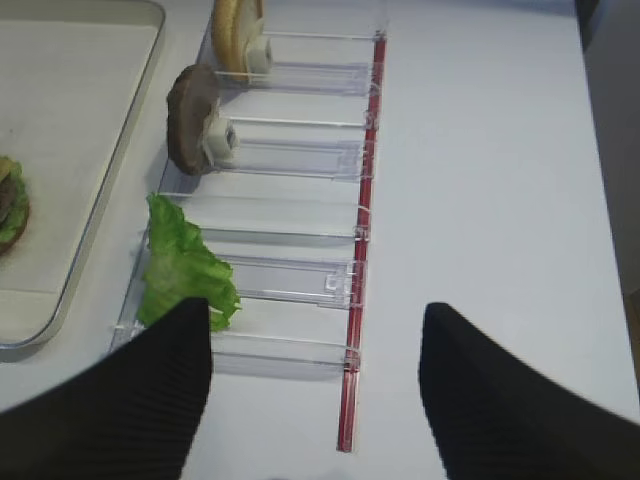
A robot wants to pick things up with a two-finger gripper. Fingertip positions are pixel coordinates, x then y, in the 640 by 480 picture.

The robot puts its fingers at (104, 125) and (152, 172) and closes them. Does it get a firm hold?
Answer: No

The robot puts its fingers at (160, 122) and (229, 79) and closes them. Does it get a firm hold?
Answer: Yes

